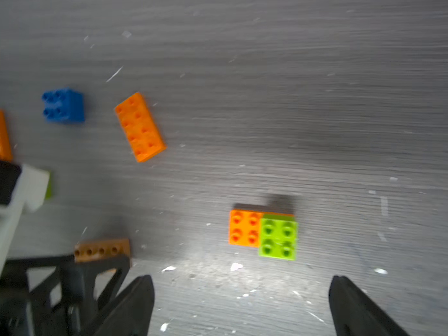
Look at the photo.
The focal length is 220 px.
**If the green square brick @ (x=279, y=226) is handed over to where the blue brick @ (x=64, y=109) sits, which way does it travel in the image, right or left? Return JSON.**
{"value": "left"}

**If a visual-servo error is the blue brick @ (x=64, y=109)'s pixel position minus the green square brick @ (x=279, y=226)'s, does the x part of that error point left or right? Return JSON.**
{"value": "left"}

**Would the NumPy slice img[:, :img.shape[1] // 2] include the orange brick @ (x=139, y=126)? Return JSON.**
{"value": "yes"}

